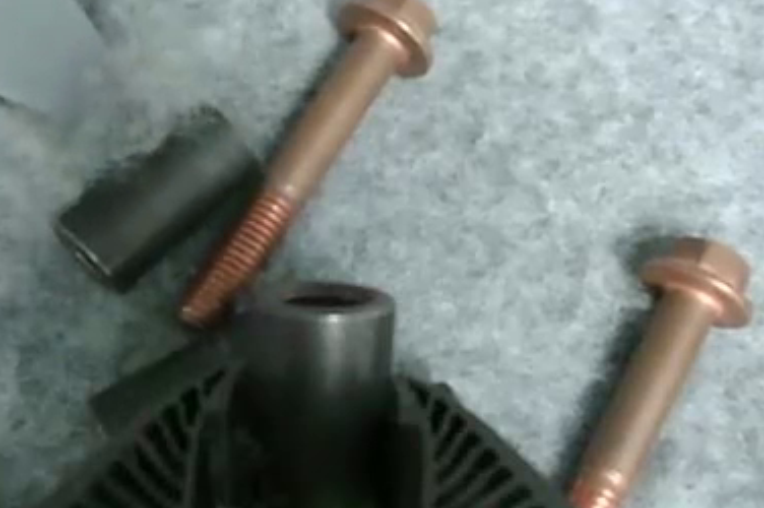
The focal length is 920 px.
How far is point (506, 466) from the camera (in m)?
0.104
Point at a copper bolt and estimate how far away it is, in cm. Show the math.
Location: (699, 281)
Endpoints: (580, 471), (726, 247)
Span in pixels = √((726 − 580)² + (471 − 247)²) = 267 px
True span ≈ 4.6 cm
Depth = focal length × true span ÷ span in pixels = 920 × 4.6 ÷ 267 = 15.9 cm
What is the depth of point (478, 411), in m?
0.157
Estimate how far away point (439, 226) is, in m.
0.168
